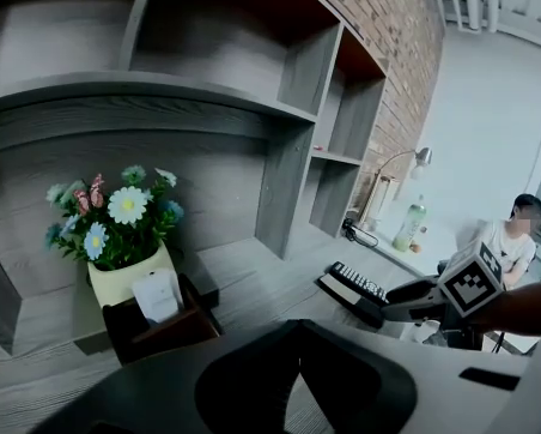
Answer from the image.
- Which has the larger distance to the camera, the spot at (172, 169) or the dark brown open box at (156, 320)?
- the spot at (172, 169)
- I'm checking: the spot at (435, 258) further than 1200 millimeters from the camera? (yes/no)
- no
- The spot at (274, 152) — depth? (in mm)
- 427 millimeters
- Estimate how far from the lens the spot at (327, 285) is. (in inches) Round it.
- 15 inches
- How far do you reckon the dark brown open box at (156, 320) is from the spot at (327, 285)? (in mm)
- 331 millimeters
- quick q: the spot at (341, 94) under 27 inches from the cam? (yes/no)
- yes
